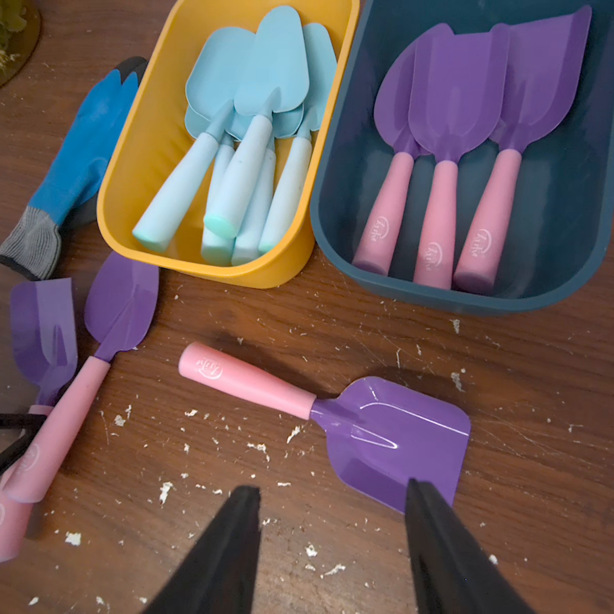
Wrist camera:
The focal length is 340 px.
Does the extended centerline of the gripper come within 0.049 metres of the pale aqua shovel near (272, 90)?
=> nope
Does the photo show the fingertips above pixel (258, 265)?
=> Nope.
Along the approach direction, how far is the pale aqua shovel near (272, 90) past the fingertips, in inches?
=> 10.9 inches ahead.
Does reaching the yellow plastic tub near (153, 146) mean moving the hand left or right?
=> I'd say left.
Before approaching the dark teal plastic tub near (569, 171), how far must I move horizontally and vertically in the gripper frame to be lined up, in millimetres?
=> Shift 168 millimetres to the right and 61 millimetres up.
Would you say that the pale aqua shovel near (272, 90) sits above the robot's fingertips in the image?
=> Yep.
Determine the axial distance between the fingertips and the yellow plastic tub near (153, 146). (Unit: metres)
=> Roughly 0.253 metres.
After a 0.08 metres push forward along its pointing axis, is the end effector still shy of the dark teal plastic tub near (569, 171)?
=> yep
